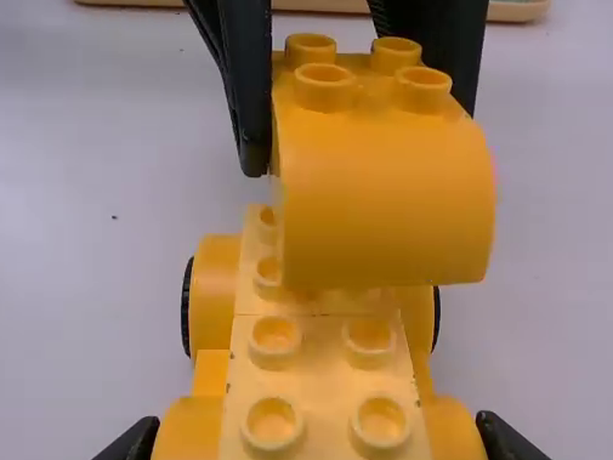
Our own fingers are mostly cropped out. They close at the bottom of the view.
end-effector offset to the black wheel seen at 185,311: left: 1.2 in, then up: 0.7 in, then forward: 0.8 in
